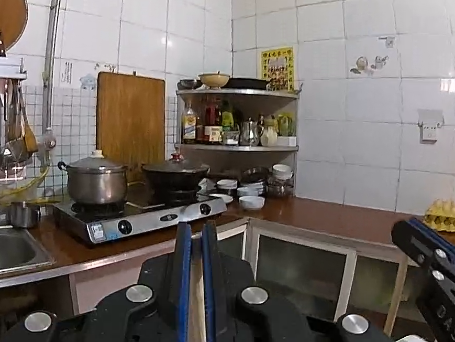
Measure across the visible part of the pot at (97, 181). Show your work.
Actual size ~ 24.0 cm
Edge pixels: (67, 189), (126, 170)
Apparent size = sqrt((126 - 67)**2 + (189 - 170)**2) = 62 px
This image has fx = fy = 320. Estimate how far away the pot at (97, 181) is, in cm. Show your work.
Depth = focal length * actual size / apparent size = 320 * 24.0 / 62 = 123.9 cm
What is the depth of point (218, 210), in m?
1.475
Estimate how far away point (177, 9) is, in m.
1.890
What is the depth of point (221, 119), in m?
1.947
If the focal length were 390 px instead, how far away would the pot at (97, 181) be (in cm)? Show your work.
Depth = focal length * actual size / apparent size = 390 * 24.0 / 62 = 151.0 cm
